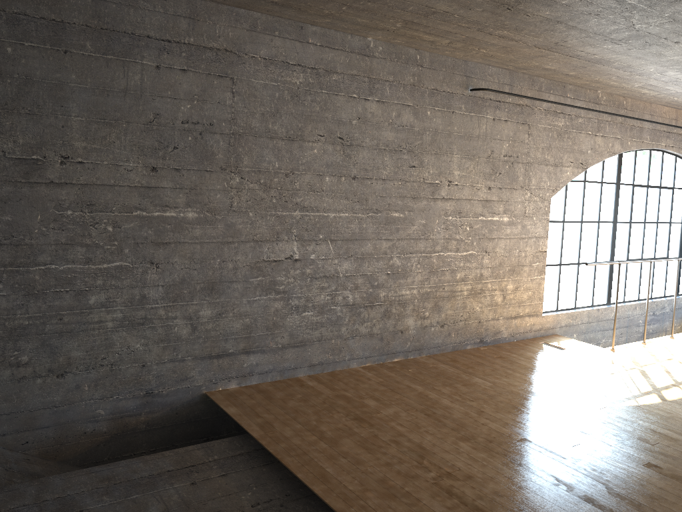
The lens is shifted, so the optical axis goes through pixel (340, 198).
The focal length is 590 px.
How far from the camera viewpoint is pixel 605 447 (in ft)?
11.2

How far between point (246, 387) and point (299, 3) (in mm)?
2543

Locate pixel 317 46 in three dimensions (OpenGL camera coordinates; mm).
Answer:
(-168, 1080, -4168)

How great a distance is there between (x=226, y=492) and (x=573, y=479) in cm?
174

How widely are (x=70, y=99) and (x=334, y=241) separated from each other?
2015 millimetres

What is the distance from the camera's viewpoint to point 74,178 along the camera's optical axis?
10.9 ft

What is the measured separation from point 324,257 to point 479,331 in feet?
6.12

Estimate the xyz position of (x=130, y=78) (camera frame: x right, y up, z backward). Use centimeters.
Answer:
(-124, 71, -347)

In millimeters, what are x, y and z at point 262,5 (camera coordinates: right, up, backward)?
(-494, 1222, -3711)

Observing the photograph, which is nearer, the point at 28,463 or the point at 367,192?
the point at 28,463

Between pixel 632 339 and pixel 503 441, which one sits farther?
pixel 632 339

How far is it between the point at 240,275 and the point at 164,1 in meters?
1.80

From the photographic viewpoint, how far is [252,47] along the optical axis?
3889 mm

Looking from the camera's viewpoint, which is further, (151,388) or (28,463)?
(151,388)

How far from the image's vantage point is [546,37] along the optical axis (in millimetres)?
4065

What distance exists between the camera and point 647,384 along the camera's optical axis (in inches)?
180

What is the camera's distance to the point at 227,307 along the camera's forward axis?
12.8ft

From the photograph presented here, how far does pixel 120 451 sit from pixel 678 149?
6820mm

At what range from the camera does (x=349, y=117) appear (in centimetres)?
437

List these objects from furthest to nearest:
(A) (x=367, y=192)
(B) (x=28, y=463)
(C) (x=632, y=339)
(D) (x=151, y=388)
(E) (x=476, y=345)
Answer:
(C) (x=632, y=339) > (E) (x=476, y=345) > (A) (x=367, y=192) > (D) (x=151, y=388) > (B) (x=28, y=463)

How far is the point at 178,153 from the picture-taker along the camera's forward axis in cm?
365

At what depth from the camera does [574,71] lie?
17.0 feet

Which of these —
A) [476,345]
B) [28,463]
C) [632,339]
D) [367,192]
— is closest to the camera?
[28,463]
